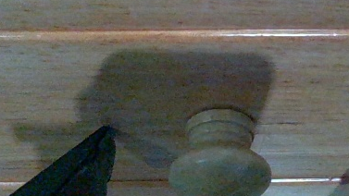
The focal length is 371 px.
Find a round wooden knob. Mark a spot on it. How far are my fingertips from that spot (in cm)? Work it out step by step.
Where the fingertips would meet: pixel (259, 142), depth ≈ 10.2 cm
Round wooden knob: pixel (220, 166), depth ≈ 8.1 cm
Forward = object depth − fingertip depth = 8.1 − 10.2 = -2.1 cm
Right of the fingertips ≈ -1.0 cm
Down from the fingertips ≈ 0.1 cm
Straight-line distance = √(forward² + right² + down²) = √((-2.1)² + (-1.0)² + 0.1²) = 2.3 cm
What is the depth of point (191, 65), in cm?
8.0
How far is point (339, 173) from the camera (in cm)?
12.0
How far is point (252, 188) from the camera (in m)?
0.085
